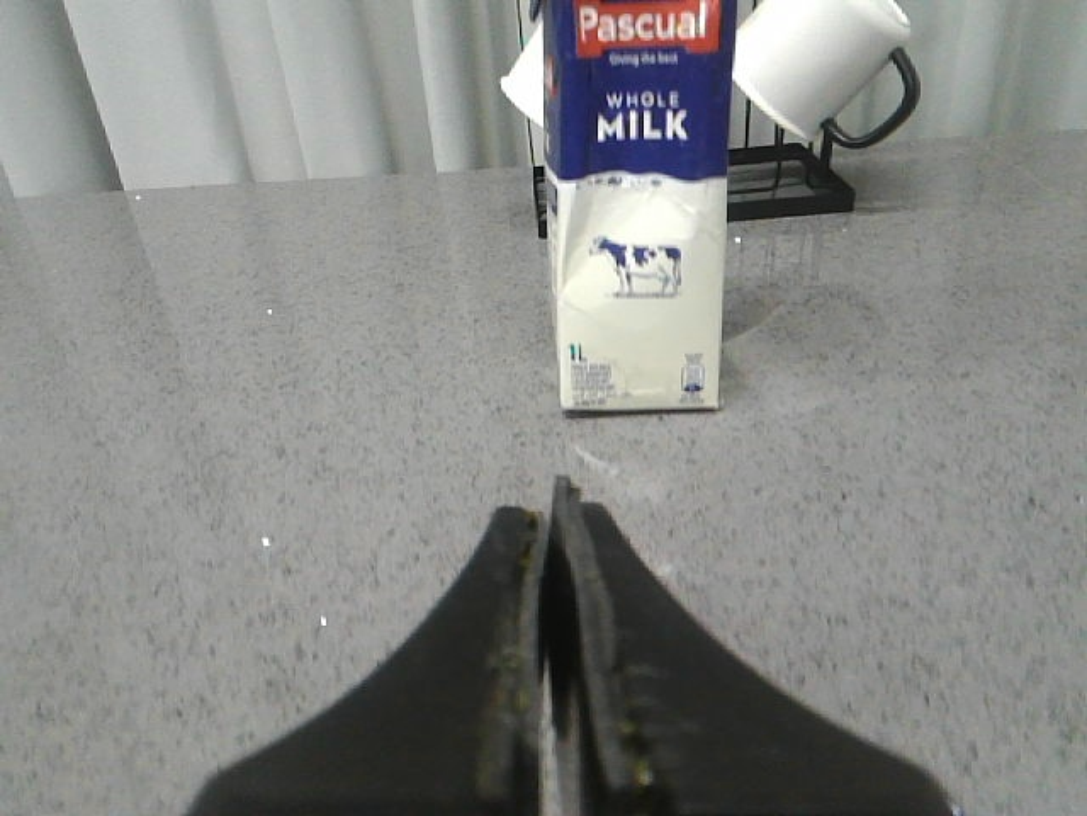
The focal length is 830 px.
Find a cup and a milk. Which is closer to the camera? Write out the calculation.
Cup: pixel (809, 55), depth ≈ 51.0 cm
Milk: pixel (636, 72), depth ≈ 31.7 cm
Compare the depths: 31.7 < 51.0
Answer: milk
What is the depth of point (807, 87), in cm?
52.3
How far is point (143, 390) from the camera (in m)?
0.449
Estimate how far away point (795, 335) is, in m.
0.444
